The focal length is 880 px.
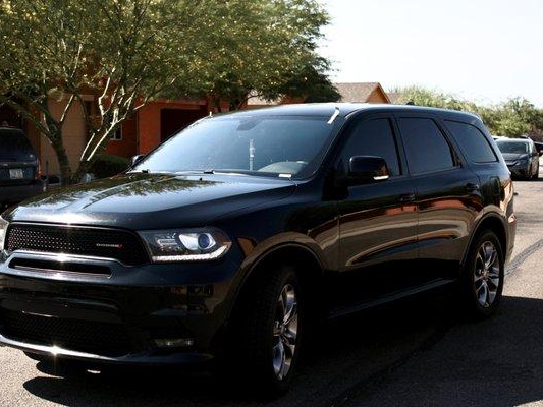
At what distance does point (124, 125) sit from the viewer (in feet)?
110

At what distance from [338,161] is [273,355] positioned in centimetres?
150

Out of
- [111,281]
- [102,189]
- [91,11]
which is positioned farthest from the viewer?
[91,11]

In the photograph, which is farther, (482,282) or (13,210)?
(482,282)

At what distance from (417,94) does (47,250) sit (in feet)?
248

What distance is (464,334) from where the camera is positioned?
7.03 meters

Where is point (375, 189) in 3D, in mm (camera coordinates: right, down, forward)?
(725, -96, 6163)

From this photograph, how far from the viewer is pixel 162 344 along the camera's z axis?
15.3ft

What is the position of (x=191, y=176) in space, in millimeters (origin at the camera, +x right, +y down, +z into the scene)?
(-536, -180, 5864)

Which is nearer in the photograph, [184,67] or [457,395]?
[457,395]

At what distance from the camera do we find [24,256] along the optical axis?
4962 millimetres

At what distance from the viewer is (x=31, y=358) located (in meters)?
5.90

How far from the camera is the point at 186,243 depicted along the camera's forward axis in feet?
15.5

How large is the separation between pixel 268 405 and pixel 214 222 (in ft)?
3.65

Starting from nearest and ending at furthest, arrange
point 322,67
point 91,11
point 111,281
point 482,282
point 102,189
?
point 111,281, point 102,189, point 482,282, point 91,11, point 322,67

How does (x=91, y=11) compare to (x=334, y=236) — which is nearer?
(x=334, y=236)

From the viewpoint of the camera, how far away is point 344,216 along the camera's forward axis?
5753 mm

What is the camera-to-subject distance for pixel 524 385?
5557mm

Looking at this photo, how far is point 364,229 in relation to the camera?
19.5 feet

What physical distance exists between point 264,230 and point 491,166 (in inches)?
144

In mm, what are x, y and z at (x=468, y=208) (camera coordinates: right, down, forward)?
(1639, 38, 7370)

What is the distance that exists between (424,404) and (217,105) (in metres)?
31.5

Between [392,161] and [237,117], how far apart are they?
4.00 feet
